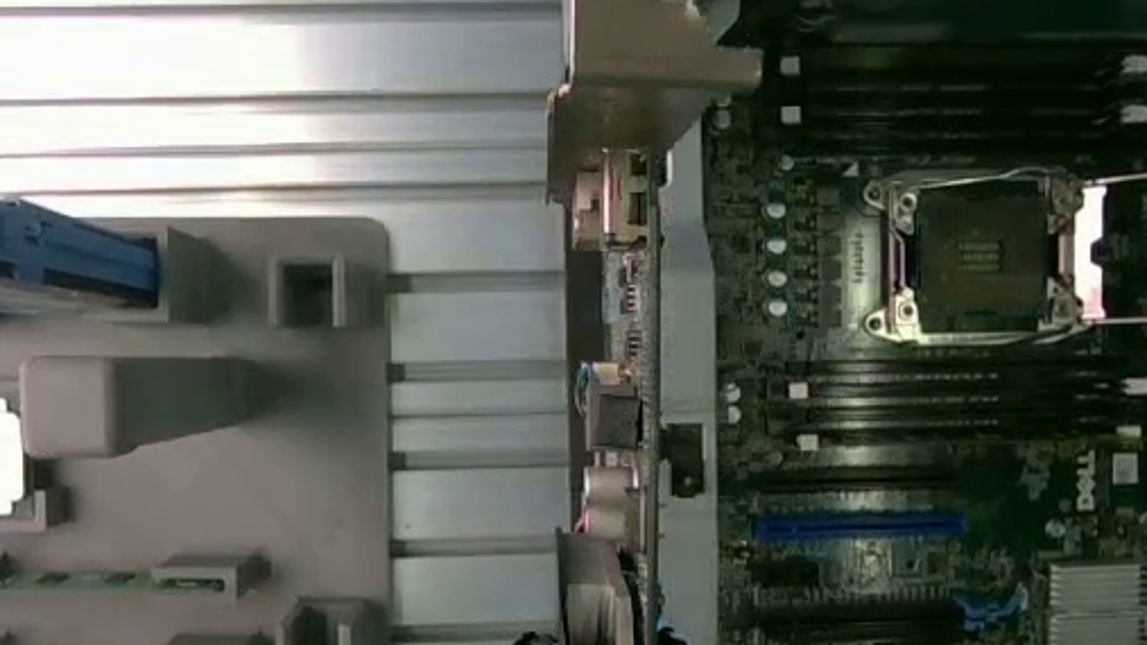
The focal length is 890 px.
* **width of the CPU socket near (976, 243) (m):** 0.083
* **viewer distance to the motherboard near (1005, 499) (m):** 0.393
